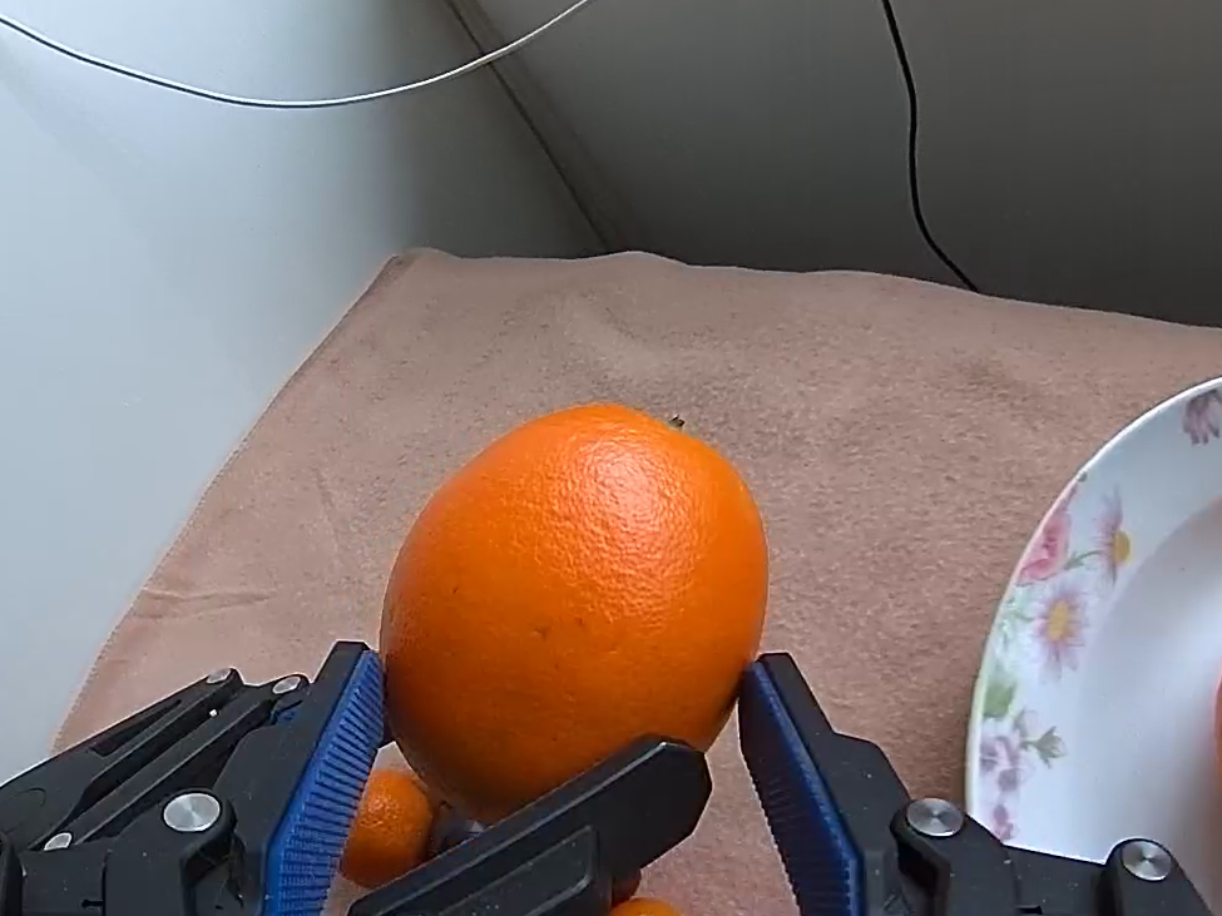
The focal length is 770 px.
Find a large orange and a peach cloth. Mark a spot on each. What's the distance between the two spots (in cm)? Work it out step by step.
Large orange: pixel (573, 602), depth ≈ 10.5 cm
Peach cloth: pixel (900, 426), depth ≈ 21.7 cm
Offset in the image plane ≈ 10.7 cm
Depth offset = 21.7 - 10.5 = 11.2 cm
Distance = sqrt(offset in the image plane^2 + depth offset^2) = sqrt(10.7^2 + 11.2^2) = 15.5 cm
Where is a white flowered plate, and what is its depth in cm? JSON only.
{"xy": [1137, 578], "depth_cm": 14.0}
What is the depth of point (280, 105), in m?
0.360
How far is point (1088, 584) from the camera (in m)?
0.142
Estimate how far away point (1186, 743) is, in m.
0.124
